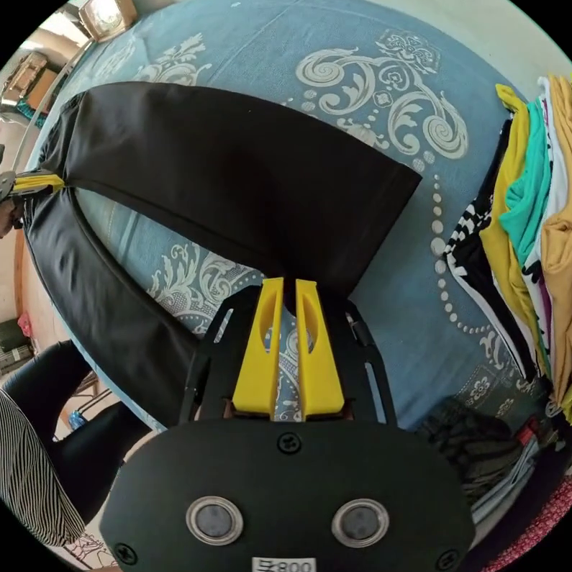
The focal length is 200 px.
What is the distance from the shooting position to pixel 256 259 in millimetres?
202

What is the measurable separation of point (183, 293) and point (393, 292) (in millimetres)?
241

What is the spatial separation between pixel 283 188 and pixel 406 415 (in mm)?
317

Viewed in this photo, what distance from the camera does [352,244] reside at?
18.6cm

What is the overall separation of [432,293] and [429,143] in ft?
0.584

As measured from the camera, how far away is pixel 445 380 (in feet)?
0.637

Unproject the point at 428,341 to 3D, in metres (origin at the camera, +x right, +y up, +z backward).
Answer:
(0.165, -0.064, -0.193)

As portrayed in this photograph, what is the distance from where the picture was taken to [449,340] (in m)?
0.189

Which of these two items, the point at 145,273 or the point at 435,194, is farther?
the point at 145,273

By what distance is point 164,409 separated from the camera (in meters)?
0.248

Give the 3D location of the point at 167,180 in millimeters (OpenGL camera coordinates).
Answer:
(-145, 127, -200)

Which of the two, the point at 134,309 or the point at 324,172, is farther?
the point at 134,309

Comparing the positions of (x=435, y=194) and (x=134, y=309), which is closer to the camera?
(x=435, y=194)

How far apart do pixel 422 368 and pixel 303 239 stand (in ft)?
0.675

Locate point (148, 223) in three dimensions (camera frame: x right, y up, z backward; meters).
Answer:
(-0.185, 0.084, -0.227)

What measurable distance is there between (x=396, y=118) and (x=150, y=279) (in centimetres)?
37.2

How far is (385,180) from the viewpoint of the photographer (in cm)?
17.1

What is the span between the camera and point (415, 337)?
0.195 metres

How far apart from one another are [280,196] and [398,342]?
7.90 inches

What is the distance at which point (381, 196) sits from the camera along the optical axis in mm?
174

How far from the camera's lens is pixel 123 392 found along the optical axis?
26.9cm
